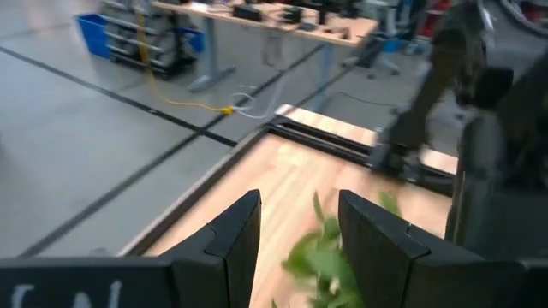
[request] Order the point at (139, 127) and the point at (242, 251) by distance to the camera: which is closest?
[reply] point at (242, 251)
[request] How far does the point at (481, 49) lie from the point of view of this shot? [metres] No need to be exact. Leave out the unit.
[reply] 0.2
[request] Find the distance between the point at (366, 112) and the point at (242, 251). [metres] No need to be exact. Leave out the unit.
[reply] 2.9
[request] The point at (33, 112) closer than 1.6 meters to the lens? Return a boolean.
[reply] false
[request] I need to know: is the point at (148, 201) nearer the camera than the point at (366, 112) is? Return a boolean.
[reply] true
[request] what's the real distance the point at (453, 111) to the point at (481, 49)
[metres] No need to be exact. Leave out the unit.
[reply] 2.9
